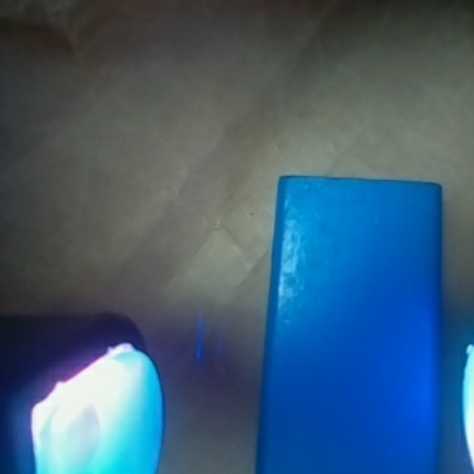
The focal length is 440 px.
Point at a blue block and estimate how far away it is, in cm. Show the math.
Pixel: (349, 382)
Edge pixels: (267, 337), (441, 343)
Size in pixels = √((441 − 267)² + (343 − 337)²) = 174 px
Actual size ≈ 2.9 cm
Depth = focal length × actual size ÷ size in pixels = 440 × 2.9 ÷ 174 = 7.3 cm
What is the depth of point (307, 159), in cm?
9.2
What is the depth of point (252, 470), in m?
0.080
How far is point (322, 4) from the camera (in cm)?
9.1
